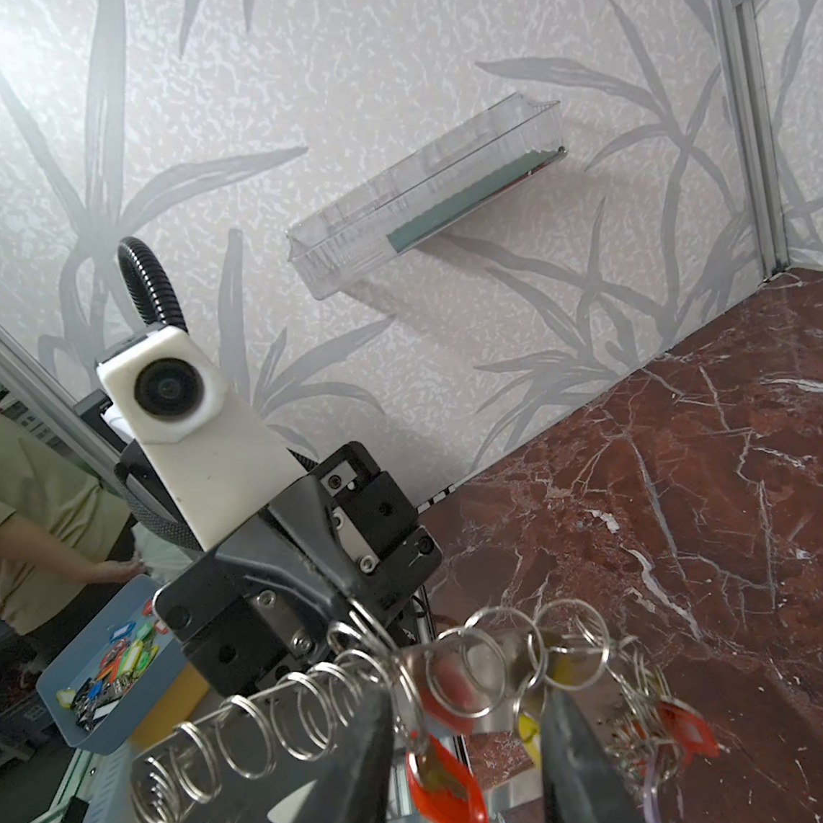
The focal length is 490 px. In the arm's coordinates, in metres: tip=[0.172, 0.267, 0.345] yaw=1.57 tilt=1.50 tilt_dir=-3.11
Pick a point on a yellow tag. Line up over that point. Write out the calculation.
Yellow tag: at (527, 727)
Spot straight below the gripper: below the image
Error right in the image ~ 0.002 m
Error up in the image ~ 0.015 m
Image right, in the arm's axes = (cos(yaw), sin(yaw)) = (cos(1.57), sin(1.57)) = (0.001, 1.000)
Image up, in the arm's axes = (-sin(yaw), cos(yaw)) = (-1.000, 0.001)
Move = error right * image right + error up * image up = 0.002 * (0.001, 1.000) + 0.015 * (-1.000, 0.001) = (-0.015, 0.002) m
Goal = tip + move = (0.172, 0.267) + (-0.015, 0.002) = (0.157, 0.269) m
Distance to move = sqrt((-0.015)**2 + 0.002**2) = 0.015 m
Already lined up (within 0.02 m)? 0.015 < 0.02, so yes
